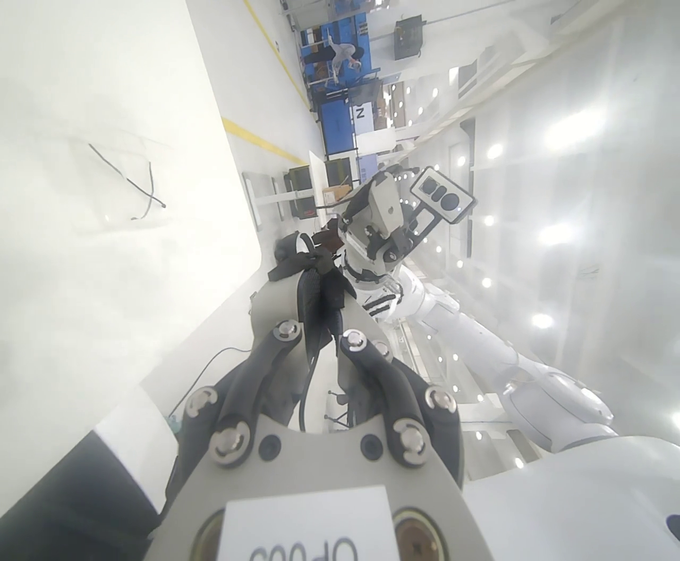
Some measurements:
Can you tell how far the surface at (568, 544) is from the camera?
around 0.22 m
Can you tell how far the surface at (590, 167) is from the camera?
around 3.38 m
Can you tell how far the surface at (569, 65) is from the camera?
around 3.48 m
